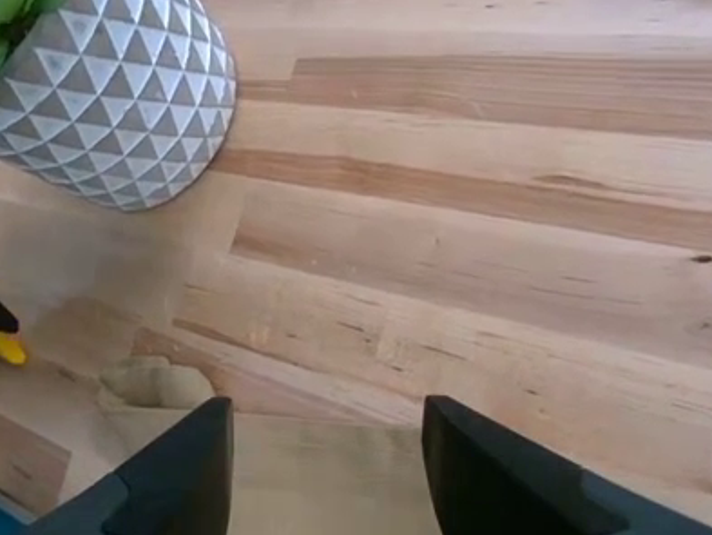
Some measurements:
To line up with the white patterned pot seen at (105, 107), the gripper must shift left.
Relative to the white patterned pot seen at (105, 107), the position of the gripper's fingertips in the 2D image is lower.
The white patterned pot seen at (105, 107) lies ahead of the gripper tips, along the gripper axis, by 182 millimetres.
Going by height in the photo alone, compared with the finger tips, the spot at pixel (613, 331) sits higher.
